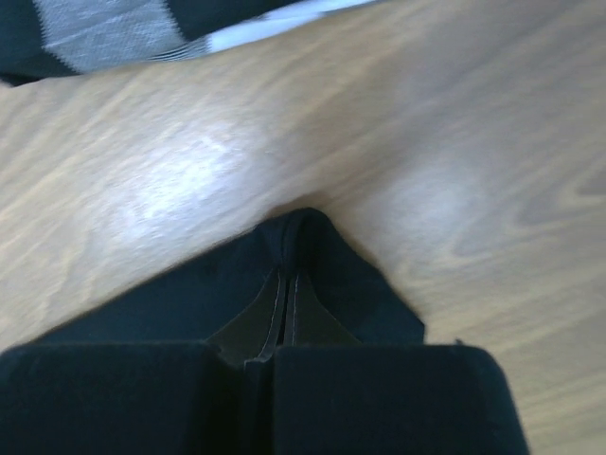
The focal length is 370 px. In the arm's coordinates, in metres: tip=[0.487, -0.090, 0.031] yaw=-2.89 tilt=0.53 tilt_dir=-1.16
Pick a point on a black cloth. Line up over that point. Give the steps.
Black cloth: pixel (189, 302)
Going straight down, the gripper lands at: (294, 265)
Error right in the picture ≈ -0.048 m
Error up in the picture ≈ -0.020 m
Picture right, in the arm's axes = (cos(yaw), sin(yaw)) = (cos(-2.89), sin(-2.89)) = (-0.969, -0.249)
Picture up, in the arm's axes = (-sin(yaw), cos(yaw)) = (0.249, -0.969)
Move = error right * picture right + error up * picture up = -0.048 * (-0.969, -0.249) + (-0.020) * (0.249, -0.969) = (0.042, 0.031) m
Goal = tip + move = (0.487, -0.090) + (0.042, 0.031) = (0.529, -0.059) m
Length of the move = sqrt(0.042^2 + 0.031^2) = 0.052 m
Lined up to begin with (within 0.02 m)? 0.052 >= 0.02, so no
